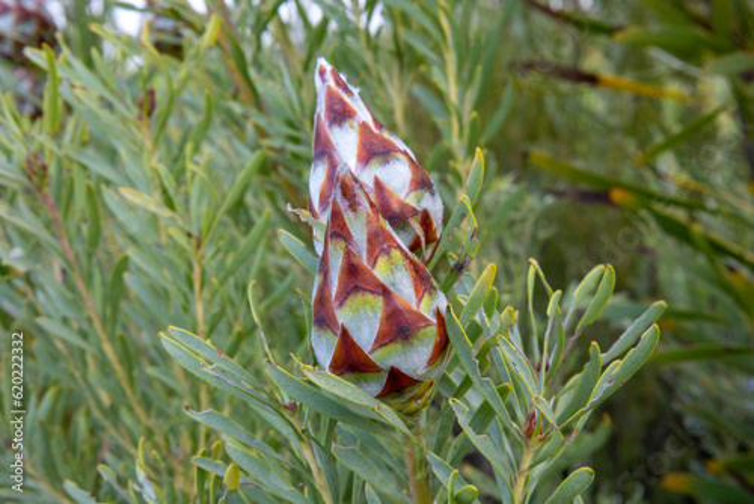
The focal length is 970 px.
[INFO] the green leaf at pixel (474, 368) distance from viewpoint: 31 centimeters
